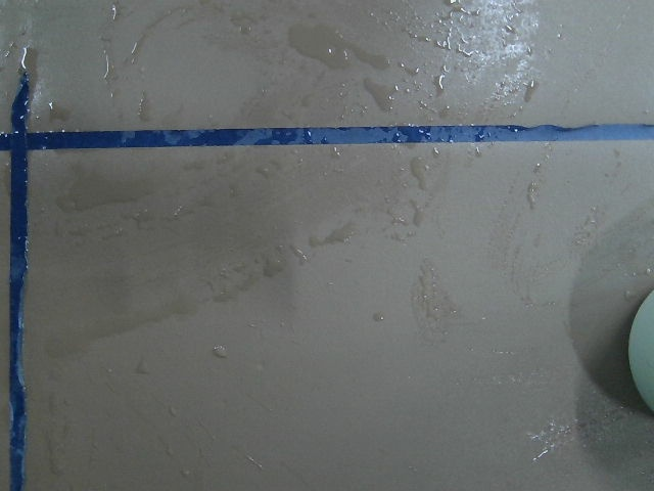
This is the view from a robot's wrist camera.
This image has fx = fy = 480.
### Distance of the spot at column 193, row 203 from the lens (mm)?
278 mm

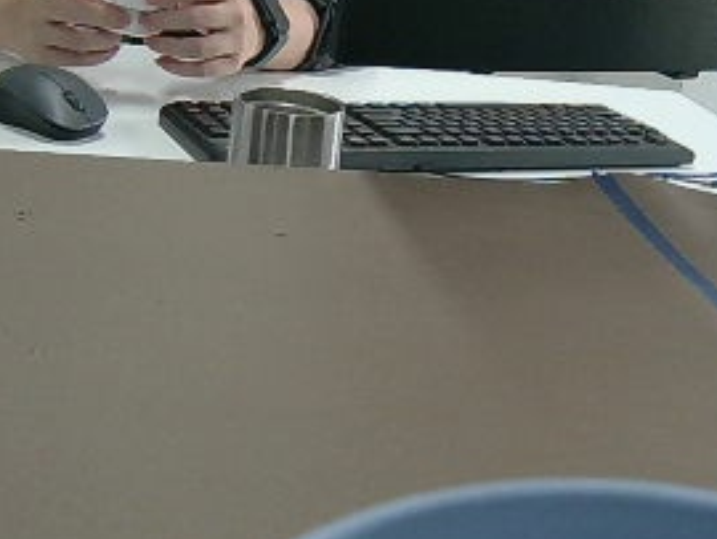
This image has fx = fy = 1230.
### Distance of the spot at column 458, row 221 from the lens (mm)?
548 mm

